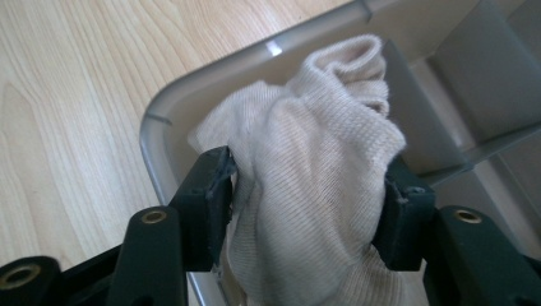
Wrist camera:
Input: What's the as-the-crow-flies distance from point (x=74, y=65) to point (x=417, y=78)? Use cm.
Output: 24.0 centimeters
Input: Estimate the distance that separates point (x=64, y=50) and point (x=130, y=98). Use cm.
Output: 6.4 centimeters
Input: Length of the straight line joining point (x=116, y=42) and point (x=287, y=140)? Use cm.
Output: 18.0 centimeters
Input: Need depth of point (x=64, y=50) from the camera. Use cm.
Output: 19.7 centimeters
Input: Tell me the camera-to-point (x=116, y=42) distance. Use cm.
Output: 19.7 centimeters
